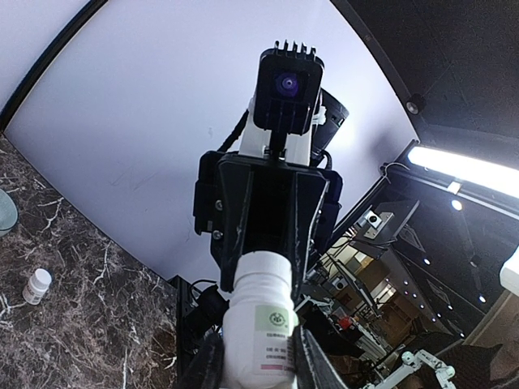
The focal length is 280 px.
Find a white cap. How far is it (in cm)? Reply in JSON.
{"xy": [263, 262], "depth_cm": 10.8}
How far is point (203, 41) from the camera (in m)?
0.655
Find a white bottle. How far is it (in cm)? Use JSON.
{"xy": [260, 319], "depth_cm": 8.7}
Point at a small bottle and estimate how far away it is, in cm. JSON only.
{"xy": [40, 279], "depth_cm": 31.3}
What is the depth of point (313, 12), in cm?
67.8
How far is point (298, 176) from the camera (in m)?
0.167
